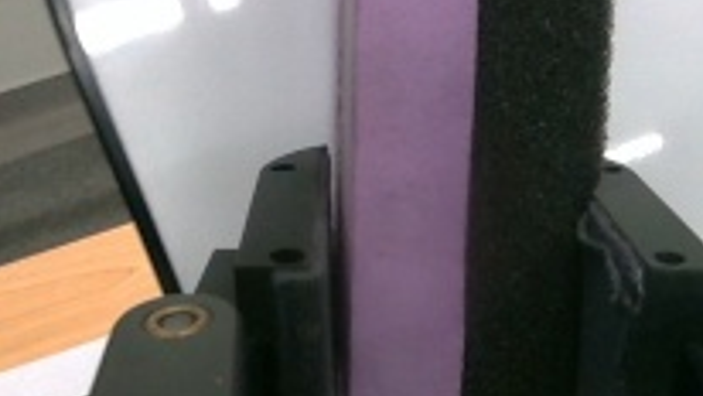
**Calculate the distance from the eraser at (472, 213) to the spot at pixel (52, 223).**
1336 millimetres

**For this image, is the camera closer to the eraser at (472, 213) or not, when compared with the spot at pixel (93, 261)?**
yes

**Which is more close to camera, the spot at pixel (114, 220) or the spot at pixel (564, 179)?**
the spot at pixel (564, 179)

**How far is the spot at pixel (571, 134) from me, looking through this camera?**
92 millimetres

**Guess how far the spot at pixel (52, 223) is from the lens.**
1318 millimetres

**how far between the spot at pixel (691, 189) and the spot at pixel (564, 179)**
58 millimetres

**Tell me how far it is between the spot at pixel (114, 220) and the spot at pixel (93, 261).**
922 millimetres

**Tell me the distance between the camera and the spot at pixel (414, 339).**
93 millimetres

